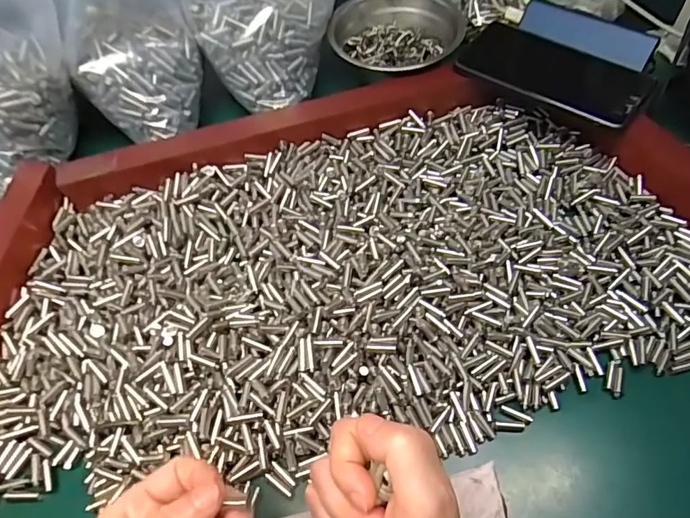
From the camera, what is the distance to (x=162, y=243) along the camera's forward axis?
0.398 m

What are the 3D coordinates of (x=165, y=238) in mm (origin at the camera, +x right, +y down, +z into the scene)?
(-138, -13, 400)

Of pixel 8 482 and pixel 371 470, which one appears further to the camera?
pixel 8 482

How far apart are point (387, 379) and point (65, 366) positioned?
222 millimetres

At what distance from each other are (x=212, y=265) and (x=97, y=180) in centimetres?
12.9

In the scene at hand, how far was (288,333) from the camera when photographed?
32.0 cm

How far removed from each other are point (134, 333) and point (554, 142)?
14.54 inches

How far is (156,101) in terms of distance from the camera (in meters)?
0.451

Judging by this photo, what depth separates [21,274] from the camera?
395 mm

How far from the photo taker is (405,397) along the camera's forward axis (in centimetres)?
29.5

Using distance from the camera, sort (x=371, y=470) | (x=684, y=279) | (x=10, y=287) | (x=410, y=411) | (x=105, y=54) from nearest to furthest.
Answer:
(x=371, y=470), (x=410, y=411), (x=684, y=279), (x=10, y=287), (x=105, y=54)

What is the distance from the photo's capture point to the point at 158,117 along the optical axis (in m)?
0.457

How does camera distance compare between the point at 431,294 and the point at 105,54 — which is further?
the point at 105,54

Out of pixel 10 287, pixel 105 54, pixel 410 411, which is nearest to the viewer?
pixel 410 411

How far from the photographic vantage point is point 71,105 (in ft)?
1.515

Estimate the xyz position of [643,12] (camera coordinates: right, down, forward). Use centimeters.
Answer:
(30.6, -24.7, 49.2)

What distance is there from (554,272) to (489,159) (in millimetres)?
124

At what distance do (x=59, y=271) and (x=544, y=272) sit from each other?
37.2 centimetres

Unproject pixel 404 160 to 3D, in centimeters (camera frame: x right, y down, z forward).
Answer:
(5.5, -8.4, 43.2)

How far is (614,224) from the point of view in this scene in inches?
14.27

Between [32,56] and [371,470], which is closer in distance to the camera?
[371,470]

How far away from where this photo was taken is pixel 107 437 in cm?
31.2

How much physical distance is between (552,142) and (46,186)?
42.8 centimetres
